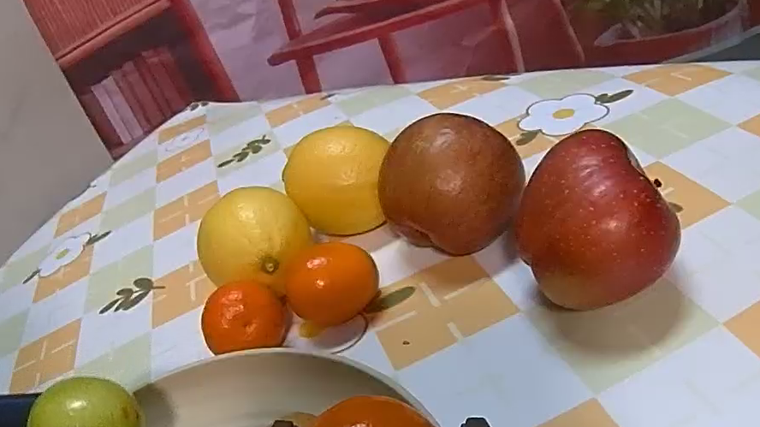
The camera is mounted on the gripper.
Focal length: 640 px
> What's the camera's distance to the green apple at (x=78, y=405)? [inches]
8.1 inches
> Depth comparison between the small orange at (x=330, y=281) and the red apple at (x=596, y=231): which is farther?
the small orange
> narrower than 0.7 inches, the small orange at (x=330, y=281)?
no
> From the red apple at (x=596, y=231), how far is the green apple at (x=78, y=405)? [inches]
7.4 inches
